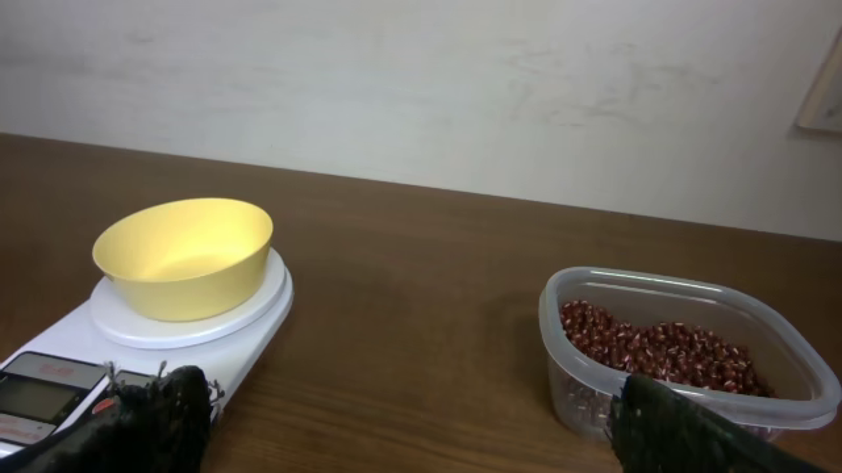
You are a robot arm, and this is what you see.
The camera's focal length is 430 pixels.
From the hand's current position, the scale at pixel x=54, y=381 is to the left.
From the hand's current position, the bowl at pixel x=179, y=255 is to the left.
The approach depth from the fingertips to the scale is about 13.4 centimeters.
